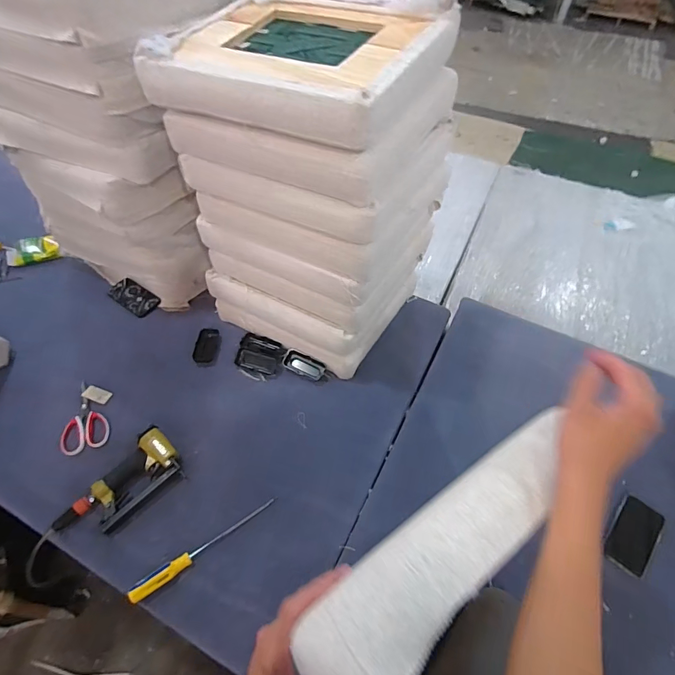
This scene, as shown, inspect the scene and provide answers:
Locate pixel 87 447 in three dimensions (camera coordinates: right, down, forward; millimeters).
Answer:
(-590, 260, 906)

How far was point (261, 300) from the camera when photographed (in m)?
1.022

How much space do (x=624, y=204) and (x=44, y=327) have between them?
8.374 feet

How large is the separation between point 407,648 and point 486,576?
10.1 centimetres

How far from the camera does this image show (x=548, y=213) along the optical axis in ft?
6.443

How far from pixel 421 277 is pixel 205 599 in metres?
1.250

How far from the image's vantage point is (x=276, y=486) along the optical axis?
861 millimetres

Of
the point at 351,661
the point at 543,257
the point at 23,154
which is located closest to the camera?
the point at 351,661

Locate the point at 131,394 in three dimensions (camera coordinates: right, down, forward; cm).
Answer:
(-53.2, 14.8, 99.9)

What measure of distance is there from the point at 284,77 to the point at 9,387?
1006 mm

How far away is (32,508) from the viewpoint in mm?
798

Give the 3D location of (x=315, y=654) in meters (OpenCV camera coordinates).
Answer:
(-0.019, 0.263, 0.316)

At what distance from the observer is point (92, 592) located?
1.420 meters

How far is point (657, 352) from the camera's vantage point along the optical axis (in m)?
1.418

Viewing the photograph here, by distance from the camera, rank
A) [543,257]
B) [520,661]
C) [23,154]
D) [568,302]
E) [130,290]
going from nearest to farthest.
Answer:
[520,661]
[23,154]
[130,290]
[568,302]
[543,257]

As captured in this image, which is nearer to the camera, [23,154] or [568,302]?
[23,154]

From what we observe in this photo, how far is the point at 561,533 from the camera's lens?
0.383 m

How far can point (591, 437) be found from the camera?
396 millimetres

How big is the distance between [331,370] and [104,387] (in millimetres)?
596

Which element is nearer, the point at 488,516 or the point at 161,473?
the point at 488,516

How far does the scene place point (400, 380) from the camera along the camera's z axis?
3.508 feet

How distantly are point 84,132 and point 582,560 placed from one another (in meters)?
1.114
